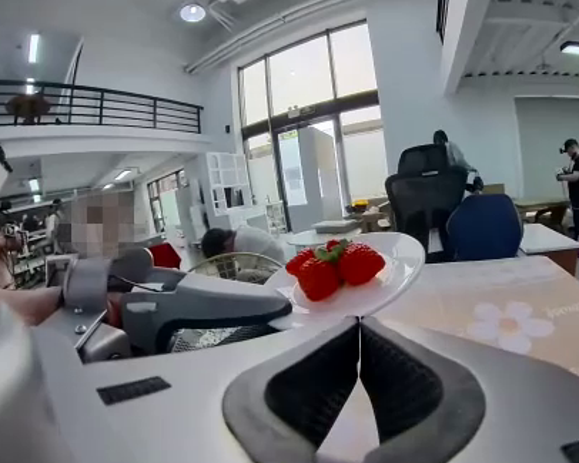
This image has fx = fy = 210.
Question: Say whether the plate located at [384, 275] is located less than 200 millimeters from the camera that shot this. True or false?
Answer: True.

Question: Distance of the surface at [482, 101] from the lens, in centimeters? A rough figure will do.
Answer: I'd estimate 221 centimeters.

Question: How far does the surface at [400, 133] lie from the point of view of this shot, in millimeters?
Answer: I'd say 3168 millimeters.

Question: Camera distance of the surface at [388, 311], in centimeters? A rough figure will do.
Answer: It's 47 centimeters away.

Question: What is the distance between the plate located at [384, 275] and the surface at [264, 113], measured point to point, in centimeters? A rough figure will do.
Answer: About 543 centimeters apart.

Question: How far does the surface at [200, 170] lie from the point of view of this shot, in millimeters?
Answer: Depth: 3941 millimeters.

